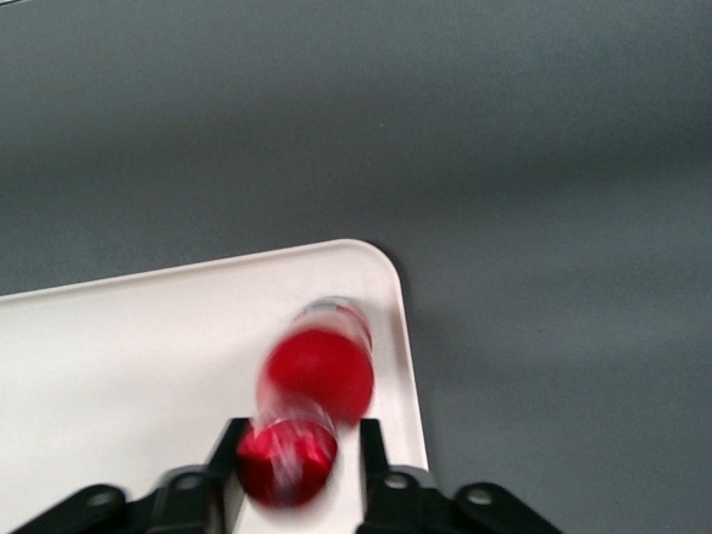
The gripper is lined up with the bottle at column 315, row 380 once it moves 1 cm right and 2 cm up.
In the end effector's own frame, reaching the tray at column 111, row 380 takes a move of 14 cm left, 3 cm down and 16 cm forward.
